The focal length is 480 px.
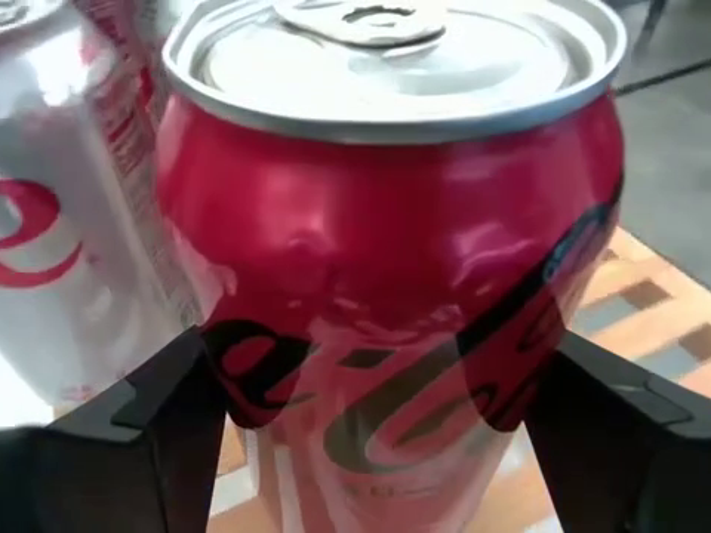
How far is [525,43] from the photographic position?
0.071 meters

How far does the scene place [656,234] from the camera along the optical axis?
5.664ft

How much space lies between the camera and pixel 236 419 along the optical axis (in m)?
0.089

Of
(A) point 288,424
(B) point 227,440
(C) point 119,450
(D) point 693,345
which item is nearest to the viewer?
(C) point 119,450

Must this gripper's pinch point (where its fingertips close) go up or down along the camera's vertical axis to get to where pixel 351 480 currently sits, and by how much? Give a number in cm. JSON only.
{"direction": "down", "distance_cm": 2.0}

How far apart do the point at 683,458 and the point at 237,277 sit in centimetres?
5.9

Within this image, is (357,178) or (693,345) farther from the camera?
(693,345)

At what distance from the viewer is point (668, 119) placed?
7.561 feet

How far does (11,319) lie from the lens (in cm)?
12.3

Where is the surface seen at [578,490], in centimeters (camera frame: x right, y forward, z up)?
(3.6, 8.0, -3.6)

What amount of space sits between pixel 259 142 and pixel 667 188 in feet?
7.326

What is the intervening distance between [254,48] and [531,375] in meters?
0.067

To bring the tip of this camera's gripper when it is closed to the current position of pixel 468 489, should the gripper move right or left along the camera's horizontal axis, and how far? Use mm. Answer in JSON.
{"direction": "right", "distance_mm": 20}

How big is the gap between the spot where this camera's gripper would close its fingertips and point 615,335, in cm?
12.6

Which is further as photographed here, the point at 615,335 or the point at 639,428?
the point at 615,335

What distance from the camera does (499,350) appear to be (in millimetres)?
70

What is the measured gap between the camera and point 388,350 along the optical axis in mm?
66

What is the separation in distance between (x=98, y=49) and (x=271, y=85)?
64 mm

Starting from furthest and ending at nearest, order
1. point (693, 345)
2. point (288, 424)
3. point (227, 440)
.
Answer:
point (693, 345), point (227, 440), point (288, 424)

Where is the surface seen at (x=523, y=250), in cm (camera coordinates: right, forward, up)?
(2.1, 6.3, 0.2)

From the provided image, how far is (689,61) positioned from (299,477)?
343.6 cm

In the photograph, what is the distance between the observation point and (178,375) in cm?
7.5

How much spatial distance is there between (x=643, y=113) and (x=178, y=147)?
2.765 meters

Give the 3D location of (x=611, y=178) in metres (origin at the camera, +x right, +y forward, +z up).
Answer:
(0.035, 0.069, 0.012)

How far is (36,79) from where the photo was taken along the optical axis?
0.301 ft

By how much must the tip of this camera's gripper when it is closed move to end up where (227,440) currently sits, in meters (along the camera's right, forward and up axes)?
(-0.045, 0.046, -0.039)

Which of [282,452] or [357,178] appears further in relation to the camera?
[282,452]
